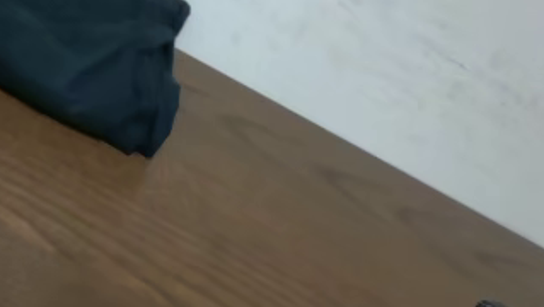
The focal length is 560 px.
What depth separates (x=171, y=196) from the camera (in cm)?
39.7

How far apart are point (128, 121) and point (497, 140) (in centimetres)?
45.2

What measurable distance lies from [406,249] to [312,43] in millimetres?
234

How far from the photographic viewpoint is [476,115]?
2.139 feet

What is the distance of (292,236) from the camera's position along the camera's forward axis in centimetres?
44.6

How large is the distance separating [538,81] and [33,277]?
0.56 meters

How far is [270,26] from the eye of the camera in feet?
1.96

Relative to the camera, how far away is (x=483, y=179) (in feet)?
2.28

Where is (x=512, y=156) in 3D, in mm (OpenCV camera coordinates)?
(274, 2, 678)

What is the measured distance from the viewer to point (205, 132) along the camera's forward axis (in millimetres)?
499

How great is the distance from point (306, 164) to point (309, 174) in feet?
0.06

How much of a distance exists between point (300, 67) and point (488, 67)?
20.0 centimetres

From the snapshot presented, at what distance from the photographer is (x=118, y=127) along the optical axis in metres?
0.39

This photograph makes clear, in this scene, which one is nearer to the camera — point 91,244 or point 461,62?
point 91,244

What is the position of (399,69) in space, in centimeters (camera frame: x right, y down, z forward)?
(13.6, -9.3, 62.4)

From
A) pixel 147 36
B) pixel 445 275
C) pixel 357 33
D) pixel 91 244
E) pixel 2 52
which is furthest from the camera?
pixel 357 33

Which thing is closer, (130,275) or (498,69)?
(130,275)

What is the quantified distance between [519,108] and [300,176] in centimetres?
28.0

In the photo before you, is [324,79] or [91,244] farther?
[324,79]

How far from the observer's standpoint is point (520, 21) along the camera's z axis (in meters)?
0.60

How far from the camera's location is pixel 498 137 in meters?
0.67

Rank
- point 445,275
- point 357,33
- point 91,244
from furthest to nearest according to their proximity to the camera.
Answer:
point 357,33 > point 445,275 > point 91,244

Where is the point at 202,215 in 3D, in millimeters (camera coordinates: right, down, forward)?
(-52, 45, 403)
